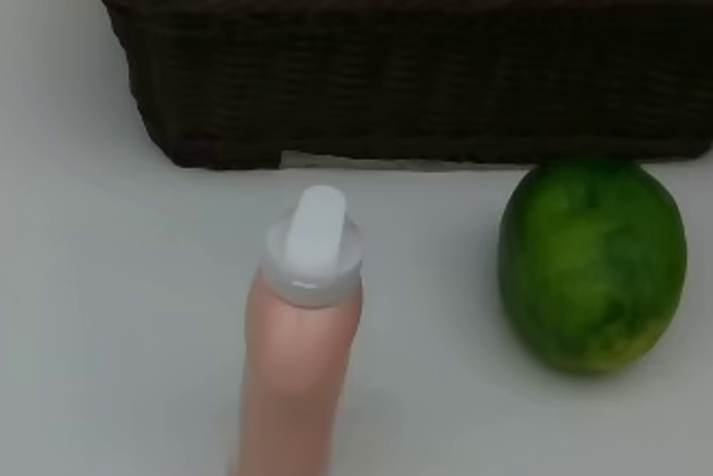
Question: Tap the pink bottle located at 293,396 on its right side, camera view. Does the pink bottle located at 293,396 end up farther or closer, relative to the green fruit located at 591,265? Return JSON.
Answer: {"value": "farther"}

Question: If I poke the right side of the pink bottle located at 293,396, as seen in the image, does it move closer to the green fruit located at 591,265? Return JSON.
Answer: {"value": "no"}

Question: A graduated filter darkens the photo progressively toward its bottom edge. Which of the pink bottle located at 293,396 or the green fruit located at 591,265 gets darkened more? Return JSON.
Answer: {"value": "the pink bottle"}

